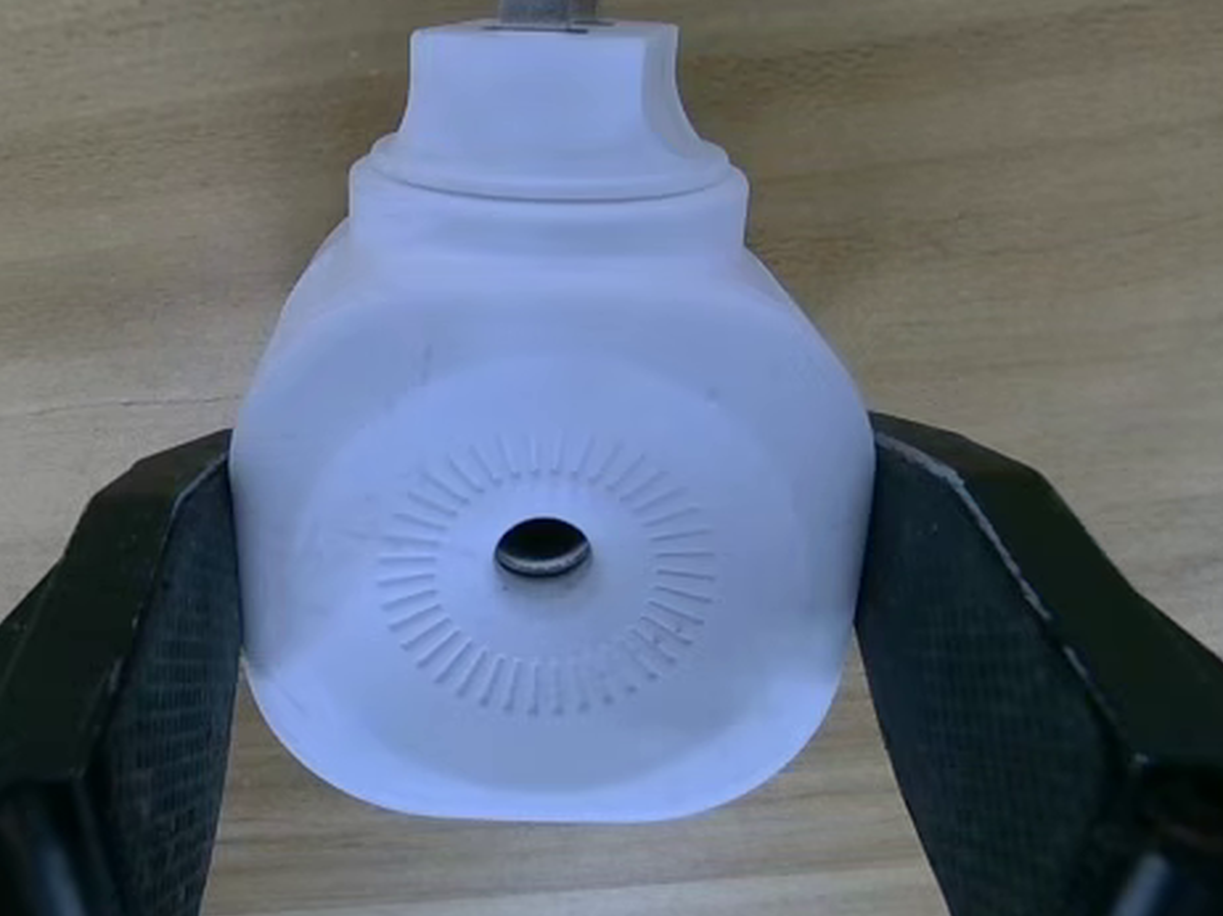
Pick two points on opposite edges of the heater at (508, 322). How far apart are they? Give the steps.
Actual size ≈ 4.7 cm
Opposite edges: (292, 295), (841, 364)
Apparent size = √((841 − 292)² + (364 − 295)²) = 553 px
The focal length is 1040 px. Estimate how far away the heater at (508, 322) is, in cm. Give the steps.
Depth = focal length × actual size ÷ apparent size = 1040 × 4.7 ÷ 553 = 8.8 cm
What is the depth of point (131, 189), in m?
0.116
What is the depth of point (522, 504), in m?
0.086
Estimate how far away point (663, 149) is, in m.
0.082
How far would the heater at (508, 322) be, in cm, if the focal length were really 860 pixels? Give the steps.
Depth = focal length × actual size ÷ apparent size = 860 × 4.7 ÷ 553 = 7.3 cm
